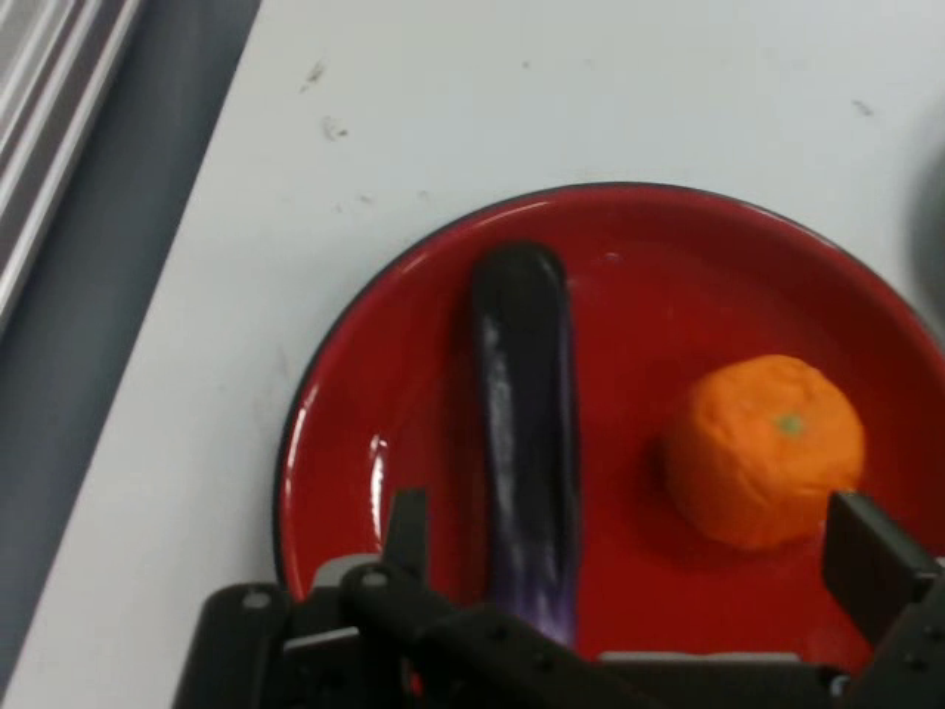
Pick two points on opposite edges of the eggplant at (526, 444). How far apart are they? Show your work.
Physical span: about 3.2 cm
Edges: (486, 447), (577, 441)
Span in the image = sqrt((577 - 486)^2 + (447 - 441)^2) = 91 px
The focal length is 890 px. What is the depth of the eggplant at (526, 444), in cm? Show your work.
Distance = focal length * physical span / span in the image = 890 * 3.2 / 91 = 31.3 cm
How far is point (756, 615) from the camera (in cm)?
30.7
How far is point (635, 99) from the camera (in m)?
0.413
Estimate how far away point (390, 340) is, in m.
0.346
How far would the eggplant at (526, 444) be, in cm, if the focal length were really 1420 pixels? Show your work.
Distance = focal length * physical span / span in the image = 1420 * 3.2 / 91 = 49.9 cm
